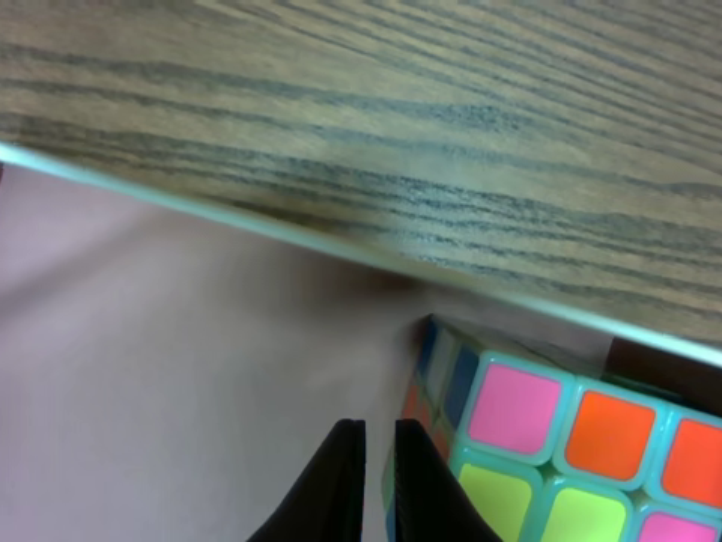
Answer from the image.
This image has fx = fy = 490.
- camera depth of the spot at pixel 456,455: 9.2cm
- est. distance the spot at pixel 238,166 to the spot at pixel 408,191: 5.0cm
- the spot at pixel 408,191 camera range: 14.5cm
